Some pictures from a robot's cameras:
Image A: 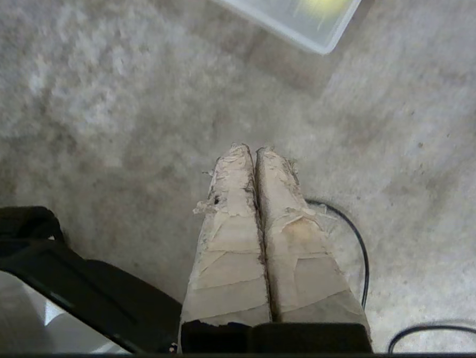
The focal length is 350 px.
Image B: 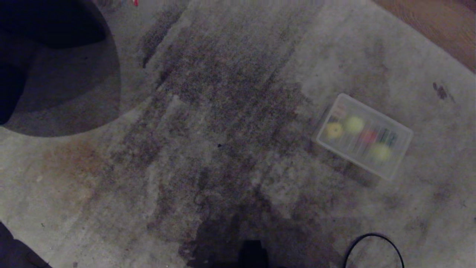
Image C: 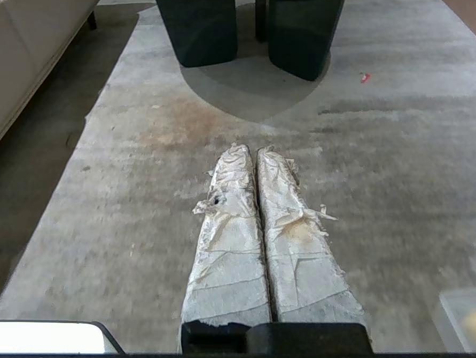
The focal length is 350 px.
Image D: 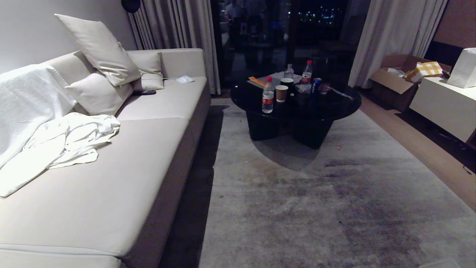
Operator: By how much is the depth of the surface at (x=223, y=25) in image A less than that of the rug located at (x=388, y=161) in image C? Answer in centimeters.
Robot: 50.1 centimeters
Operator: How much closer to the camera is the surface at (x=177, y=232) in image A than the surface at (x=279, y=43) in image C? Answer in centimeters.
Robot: 72.1 centimeters
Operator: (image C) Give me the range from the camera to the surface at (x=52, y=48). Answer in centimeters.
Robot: about 115.9 centimeters
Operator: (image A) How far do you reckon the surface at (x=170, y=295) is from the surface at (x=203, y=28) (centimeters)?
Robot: about 42.0 centimeters
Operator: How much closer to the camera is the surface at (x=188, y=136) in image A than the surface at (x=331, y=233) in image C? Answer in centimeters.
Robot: 32.5 centimeters
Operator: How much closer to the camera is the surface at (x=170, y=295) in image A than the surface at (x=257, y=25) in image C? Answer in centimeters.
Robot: 94.6 centimeters
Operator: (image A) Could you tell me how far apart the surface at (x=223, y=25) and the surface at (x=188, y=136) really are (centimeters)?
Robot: about 16.8 centimeters
